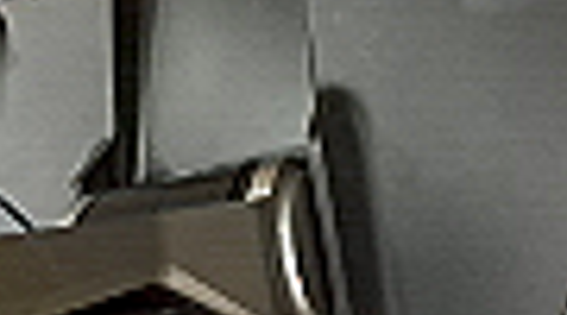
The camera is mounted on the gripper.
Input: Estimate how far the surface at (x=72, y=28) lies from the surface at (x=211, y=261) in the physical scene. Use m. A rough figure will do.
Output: about 0.32 meters
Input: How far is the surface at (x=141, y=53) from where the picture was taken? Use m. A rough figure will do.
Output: about 0.55 meters
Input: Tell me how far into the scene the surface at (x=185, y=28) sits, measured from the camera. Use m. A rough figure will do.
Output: about 0.54 meters
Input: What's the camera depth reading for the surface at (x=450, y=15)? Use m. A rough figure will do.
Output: about 0.41 meters
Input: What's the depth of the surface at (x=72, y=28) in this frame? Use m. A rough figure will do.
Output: about 0.55 meters
